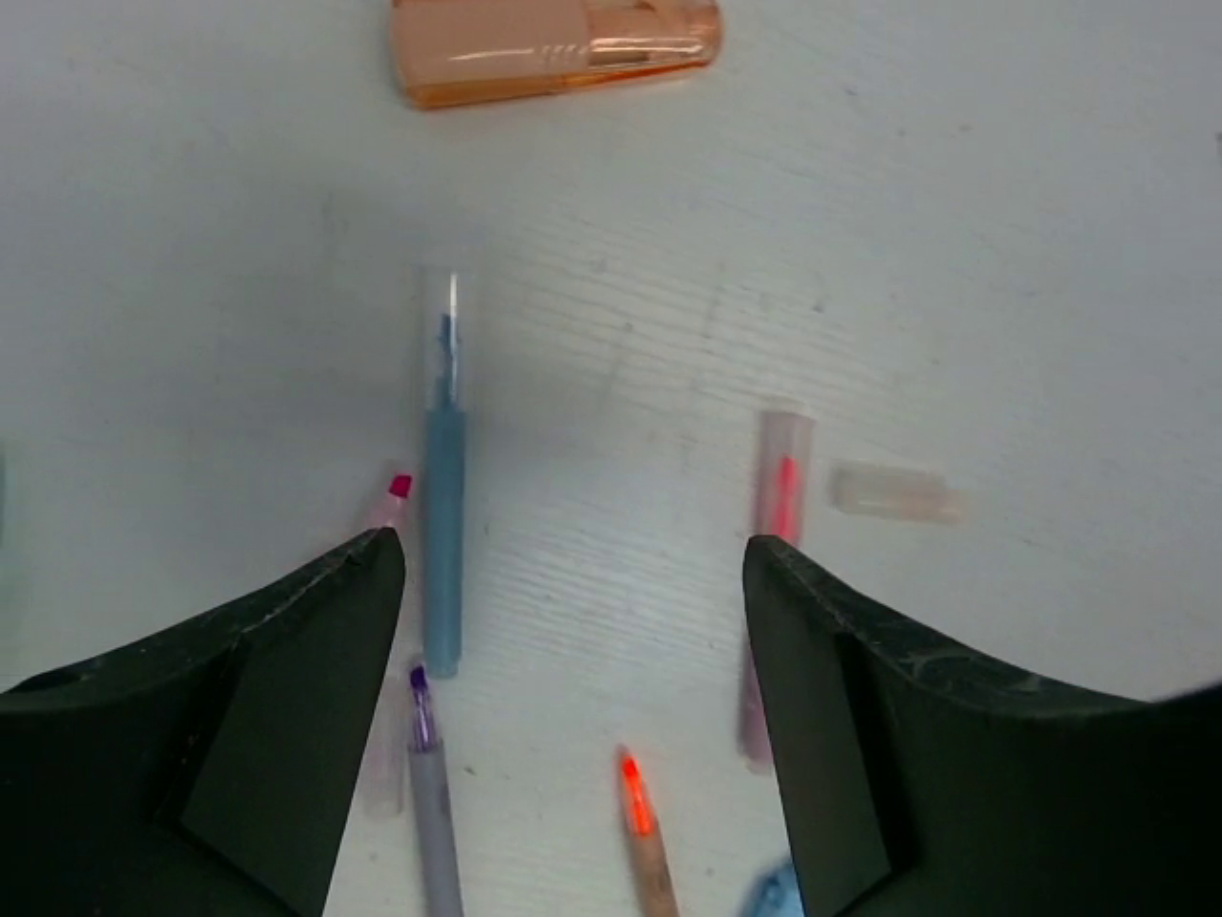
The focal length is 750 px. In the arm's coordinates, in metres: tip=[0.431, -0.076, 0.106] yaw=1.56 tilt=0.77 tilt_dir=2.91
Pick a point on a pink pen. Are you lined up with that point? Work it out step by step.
Pink pen: at (785, 499)
Going straight down, the gripper lands at: (528, 486)
Gap right in the picture: about 0.081 m
Gap up in the picture: about -0.006 m
Picture right, in the arm's axes = (cos(yaw), sin(yaw)) = (cos(1.56), sin(1.56)) = (0.011, 1.000)
Picture up, in the arm's axes = (-sin(yaw), cos(yaw)) = (-1.000, 0.011)
Move = gap right * picture right + gap up * picture up = 0.081 * (0.011, 1.000) + (-0.006) * (-1.000, 0.011) = (0.007, 0.081) m
Target = tip + move = (0.431, -0.076) + (0.007, 0.081) = (0.438, 0.005) m
Length of the move = sqrt(0.007^2 + 0.081^2) = 0.081 m
Lined up (within 0.02 m)? 0.081 >= 0.02, so no
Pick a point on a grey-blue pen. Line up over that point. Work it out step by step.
Grey-blue pen: at (443, 537)
Going straight down, the gripper lands at: (528, 486)
Gap right in the picture: about -0.025 m
Gap up in the picture: about -0.014 m
Picture right, in the arm's axes = (cos(yaw), sin(yaw)) = (cos(1.56), sin(1.56)) = (0.011, 1.000)
Picture up, in the arm's axes = (-sin(yaw), cos(yaw)) = (-1.000, 0.011)
Move = gap right * picture right + gap up * picture up = -0.025 * (0.011, 1.000) + (-0.014) * (-1.000, 0.011) = (0.014, -0.025) m
Target = tip + move = (0.431, -0.076) + (0.014, -0.025) = (0.445, -0.101) m
Length of the move = sqrt(0.014^2 + (-0.025)^2) = 0.029 m
Lined up before the move (within 0.02 m)? 0.029 >= 0.02, so no
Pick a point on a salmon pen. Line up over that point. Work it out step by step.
Salmon pen: at (644, 828)
Going straight down, the gripper lands at: (528, 486)
Gap right in the picture: about 0.037 m
Gap up in the picture: about -0.118 m
Picture right, in the arm's axes = (cos(yaw), sin(yaw)) = (cos(1.56), sin(1.56)) = (0.011, 1.000)
Picture up, in the arm's axes = (-sin(yaw), cos(yaw)) = (-1.000, 0.011)
Move = gap right * picture right + gap up * picture up = 0.037 * (0.011, 1.000) + (-0.118) * (-1.000, 0.011) = (0.118, 0.036) m
Target = tip + move = (0.431, -0.076) + (0.118, 0.036) = (0.549, -0.040) m
Length of the move = sqrt(0.118^2 + 0.036^2) = 0.123 m
Lined up before the move (within 0.02 m)? 0.123 >= 0.02, so no
